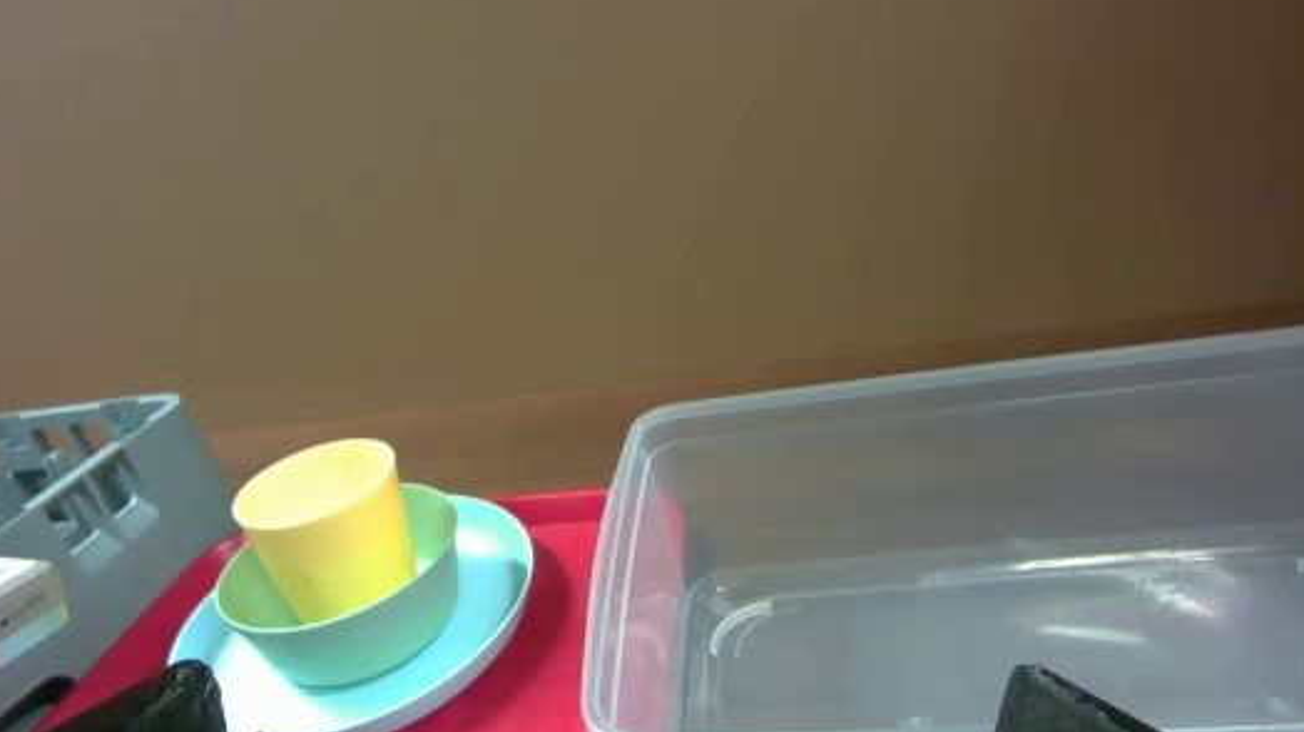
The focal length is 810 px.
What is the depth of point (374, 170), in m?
0.590
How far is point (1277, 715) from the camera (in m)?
0.272
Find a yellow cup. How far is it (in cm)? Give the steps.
Pixel: (322, 511)
Edge pixels: (260, 555), (402, 502)
Apparent size = √((402 - 260)² + (555 - 502)²) = 152 px
Physical size ≈ 6.4 cm
Depth = focal length × physical size / apparent size = 810 × 6.4 / 152 = 34.1 cm
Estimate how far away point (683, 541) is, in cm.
36.8
